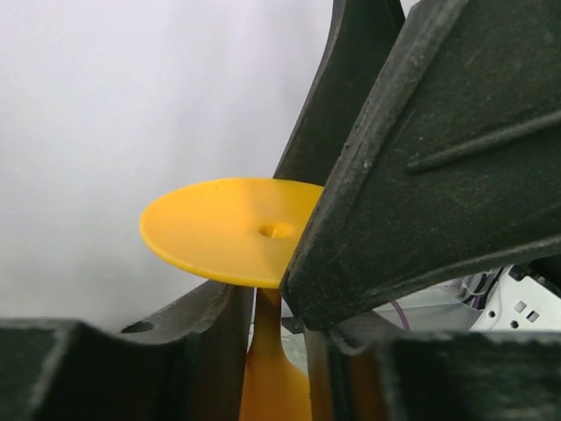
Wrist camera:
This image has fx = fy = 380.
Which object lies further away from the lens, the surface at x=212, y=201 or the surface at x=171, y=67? the surface at x=171, y=67
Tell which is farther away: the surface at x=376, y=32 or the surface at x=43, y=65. the surface at x=43, y=65
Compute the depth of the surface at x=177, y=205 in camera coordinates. 11.4 cm
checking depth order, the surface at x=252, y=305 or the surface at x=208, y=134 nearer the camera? the surface at x=252, y=305
